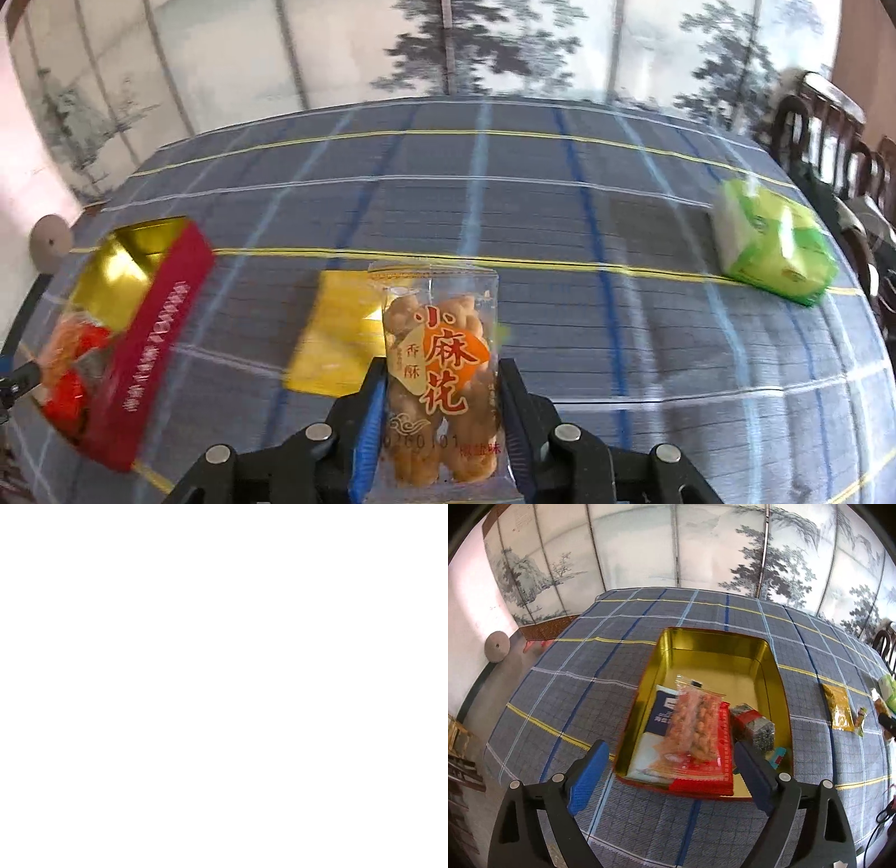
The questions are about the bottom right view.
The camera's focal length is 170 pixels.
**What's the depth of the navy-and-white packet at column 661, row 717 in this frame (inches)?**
7 in.

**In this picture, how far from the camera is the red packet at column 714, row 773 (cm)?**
13 cm.

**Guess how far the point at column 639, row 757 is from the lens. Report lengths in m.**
0.16 m.

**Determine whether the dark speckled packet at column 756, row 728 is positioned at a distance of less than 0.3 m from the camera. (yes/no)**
Yes.

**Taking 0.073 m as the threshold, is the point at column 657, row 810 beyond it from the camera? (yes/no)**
Yes.

